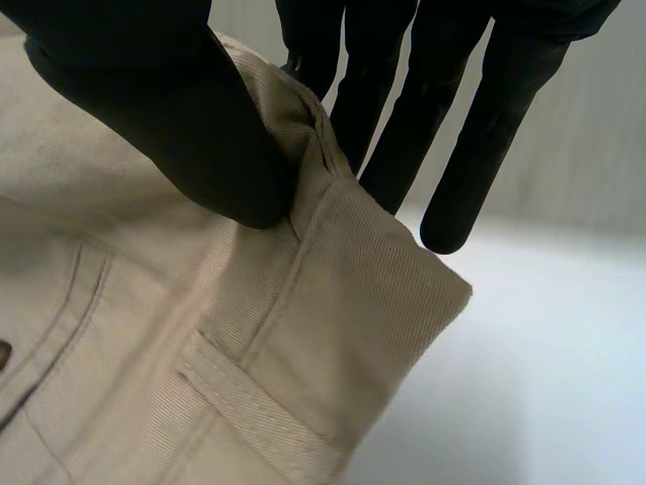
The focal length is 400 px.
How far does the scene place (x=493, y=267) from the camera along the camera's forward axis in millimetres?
482

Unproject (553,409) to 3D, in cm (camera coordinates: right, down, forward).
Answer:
(16.7, 12.1, 29.0)

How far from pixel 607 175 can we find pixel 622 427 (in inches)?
13.70

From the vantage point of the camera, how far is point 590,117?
487 mm

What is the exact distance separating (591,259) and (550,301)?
0.476ft

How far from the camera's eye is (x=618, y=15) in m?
0.44

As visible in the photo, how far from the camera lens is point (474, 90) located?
0.53m

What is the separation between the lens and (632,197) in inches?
19.72

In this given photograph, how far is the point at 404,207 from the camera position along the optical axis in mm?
641

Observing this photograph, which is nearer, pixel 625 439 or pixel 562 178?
pixel 625 439

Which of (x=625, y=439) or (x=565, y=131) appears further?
(x=565, y=131)

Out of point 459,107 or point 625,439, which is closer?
point 625,439

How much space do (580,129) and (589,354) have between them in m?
0.30

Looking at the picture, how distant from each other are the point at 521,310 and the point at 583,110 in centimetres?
27.8

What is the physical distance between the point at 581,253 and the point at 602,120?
0.547ft

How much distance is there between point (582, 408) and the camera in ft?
0.95

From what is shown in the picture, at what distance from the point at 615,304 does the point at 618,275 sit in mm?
77

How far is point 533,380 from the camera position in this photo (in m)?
0.31

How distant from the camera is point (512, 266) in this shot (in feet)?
1.58

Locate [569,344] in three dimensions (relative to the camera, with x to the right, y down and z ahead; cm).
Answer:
(21.5, 8.9, 34.8)

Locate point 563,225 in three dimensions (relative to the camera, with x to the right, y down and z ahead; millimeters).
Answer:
(330, -23, 547)
